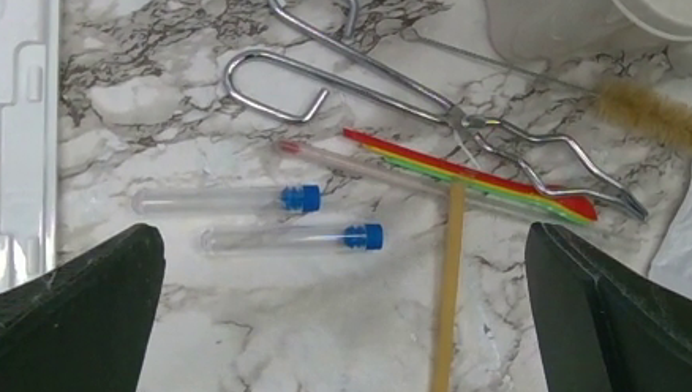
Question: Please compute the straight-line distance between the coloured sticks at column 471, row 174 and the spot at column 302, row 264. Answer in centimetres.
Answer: 9.7cm.

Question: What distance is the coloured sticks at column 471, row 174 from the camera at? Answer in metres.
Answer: 0.348m.

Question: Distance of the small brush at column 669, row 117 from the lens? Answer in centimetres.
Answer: 35.7cm.

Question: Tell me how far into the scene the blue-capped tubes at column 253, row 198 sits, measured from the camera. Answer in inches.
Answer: 12.7in.

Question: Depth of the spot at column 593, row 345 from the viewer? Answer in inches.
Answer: 4.2in.

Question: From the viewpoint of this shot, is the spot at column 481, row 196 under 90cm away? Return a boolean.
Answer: True

